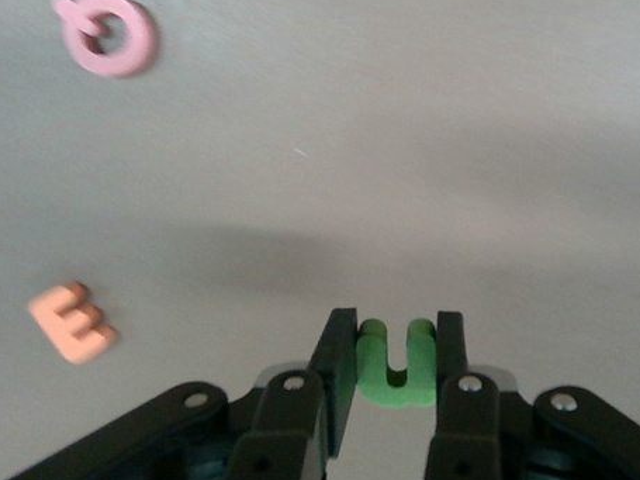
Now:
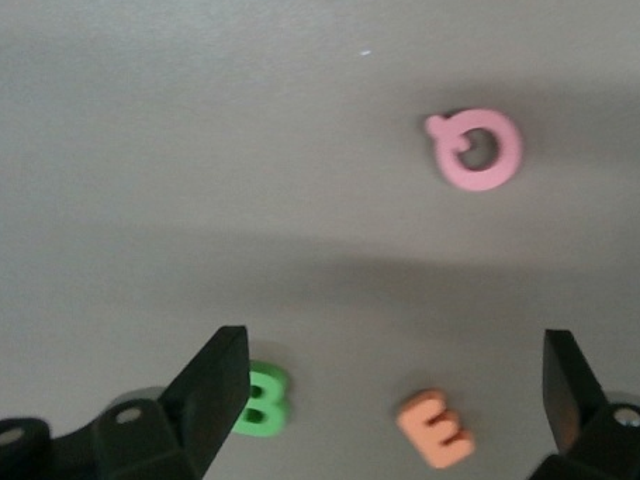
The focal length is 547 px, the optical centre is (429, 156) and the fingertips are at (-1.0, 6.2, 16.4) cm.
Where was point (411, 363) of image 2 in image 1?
[52, 253]
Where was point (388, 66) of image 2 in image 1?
out of view
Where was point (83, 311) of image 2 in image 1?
out of view
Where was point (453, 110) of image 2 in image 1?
out of view
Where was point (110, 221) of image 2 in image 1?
out of view
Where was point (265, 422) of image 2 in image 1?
out of view
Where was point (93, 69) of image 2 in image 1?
out of view
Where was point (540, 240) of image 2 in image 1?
[174, 134]
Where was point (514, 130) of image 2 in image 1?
[143, 19]
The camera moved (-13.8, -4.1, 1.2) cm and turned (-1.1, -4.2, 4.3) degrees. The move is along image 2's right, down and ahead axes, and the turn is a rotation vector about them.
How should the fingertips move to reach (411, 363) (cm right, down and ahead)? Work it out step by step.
Match in image 1: (52, 253)
Lens distortion: small
Without the rotation = (52, 253) rotated by (1.1, 4.2, -4.3) degrees = (117, 263)
Shift in x = 117 − 411 = -294 px
Pixels from centre = 117 − 429 = -312 px
Depth = (focal length × move right − pixels from centre × move ahead) / shift = (547 × (-13.8) − (-312) × 1.2) / (-294) = (-7548.6 − (-374.4)) / (-294) = -7174.2 / (-294) = 24.4 cm
Right of the camera = (x − centre x) × depth / focal length = (411 − 429) × 24.4 / 547 = -0.8 cm
Down from the camera = (y − centre y) × depth / focal length = (363 − 156) × 24.4 / 547 = 9.2 cm
Offset = (right, down, depth) − fingertips = (-0.8, 9.2, 24.4) − (-1.0, 6.2, 16.4) = (0.2, 3.0, 8.0) cm
Between the fingers? no
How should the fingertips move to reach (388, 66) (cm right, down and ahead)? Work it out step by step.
Match in image 1: out of view, so can't triangulate
Depth by eye ≈ 21.7 cm
Right of the camera = (x − centre x) × depth / focal length = (388 − 429) × 21.7 / 547 = -1.6 cm
Down from the camera = (y − centre y) × depth / focal length = (66 − 156) × 21.7 / 547 = -3.6 cm
Offset = (right, down, depth) − fingertips = (-1.6, -3.6, 21.7) − (-1.0, 6.2, 16.4) = (-0.6, -9.8, 5.3) cm
Between the fingers? no
